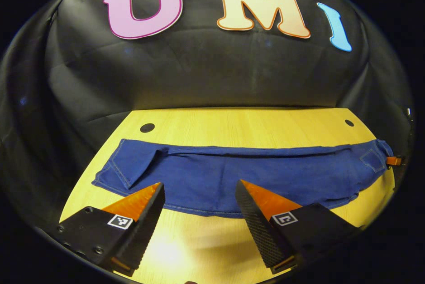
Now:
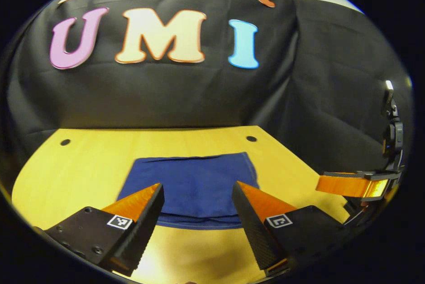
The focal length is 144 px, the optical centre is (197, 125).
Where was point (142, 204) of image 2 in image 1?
on the gripper
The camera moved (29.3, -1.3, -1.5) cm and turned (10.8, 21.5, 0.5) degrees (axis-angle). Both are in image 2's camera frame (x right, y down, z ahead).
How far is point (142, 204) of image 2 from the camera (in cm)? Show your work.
In image 1: it moves with the camera, so can't triangulate
Estimated depth ≈ 9.6 cm
